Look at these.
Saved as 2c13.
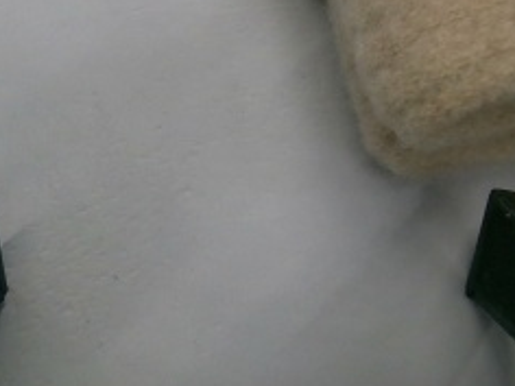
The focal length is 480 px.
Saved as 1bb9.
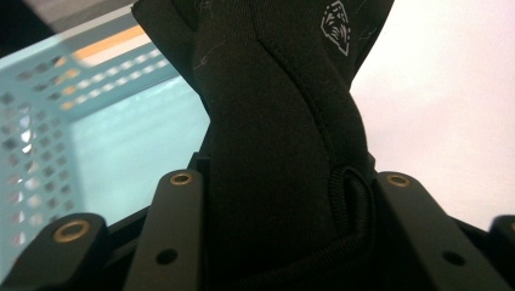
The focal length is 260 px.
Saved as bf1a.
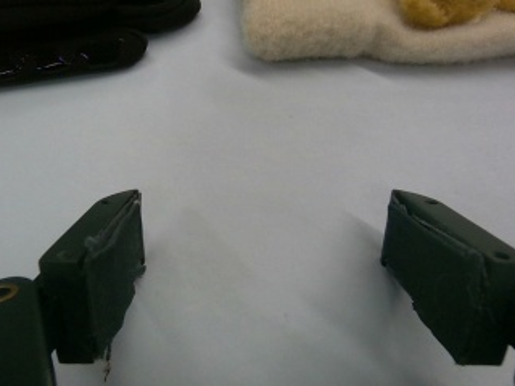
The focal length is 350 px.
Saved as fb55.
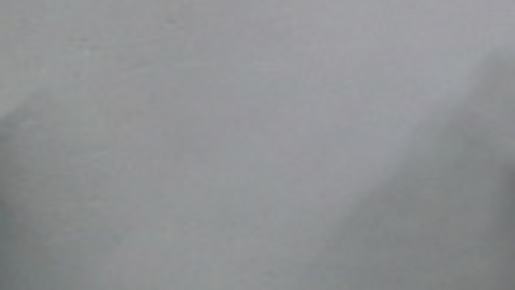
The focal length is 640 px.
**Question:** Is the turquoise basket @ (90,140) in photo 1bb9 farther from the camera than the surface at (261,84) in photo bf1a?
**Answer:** yes

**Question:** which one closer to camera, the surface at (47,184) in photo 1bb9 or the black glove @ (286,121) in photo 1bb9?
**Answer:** the black glove @ (286,121) in photo 1bb9

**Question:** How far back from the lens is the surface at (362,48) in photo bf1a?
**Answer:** approx. 5.6 inches

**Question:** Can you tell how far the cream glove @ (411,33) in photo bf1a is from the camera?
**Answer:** approx. 5.5 inches

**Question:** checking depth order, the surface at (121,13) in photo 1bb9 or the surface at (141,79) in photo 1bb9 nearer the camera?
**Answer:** the surface at (121,13) in photo 1bb9

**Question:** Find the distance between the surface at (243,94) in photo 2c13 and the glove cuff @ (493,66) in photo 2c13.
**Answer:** approx. 2.1 inches

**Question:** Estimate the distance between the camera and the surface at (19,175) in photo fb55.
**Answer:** approx. 3.9 inches

